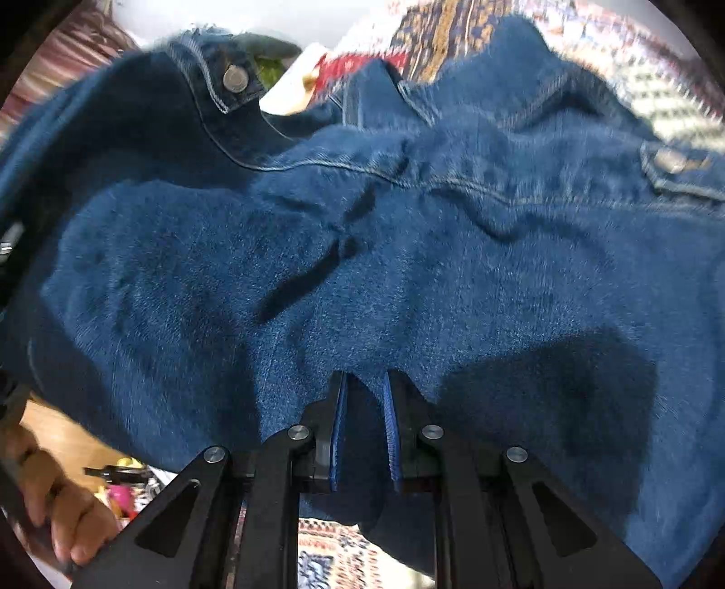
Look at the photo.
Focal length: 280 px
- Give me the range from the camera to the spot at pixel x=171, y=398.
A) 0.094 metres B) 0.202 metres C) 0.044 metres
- A) 0.094 metres
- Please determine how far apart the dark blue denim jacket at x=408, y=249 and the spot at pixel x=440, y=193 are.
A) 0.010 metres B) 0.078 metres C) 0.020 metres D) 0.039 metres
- D) 0.039 metres
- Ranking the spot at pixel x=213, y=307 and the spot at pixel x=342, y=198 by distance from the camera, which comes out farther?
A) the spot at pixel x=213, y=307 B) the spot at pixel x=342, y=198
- B) the spot at pixel x=342, y=198
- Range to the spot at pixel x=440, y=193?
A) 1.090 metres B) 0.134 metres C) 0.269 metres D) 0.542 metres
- B) 0.134 metres
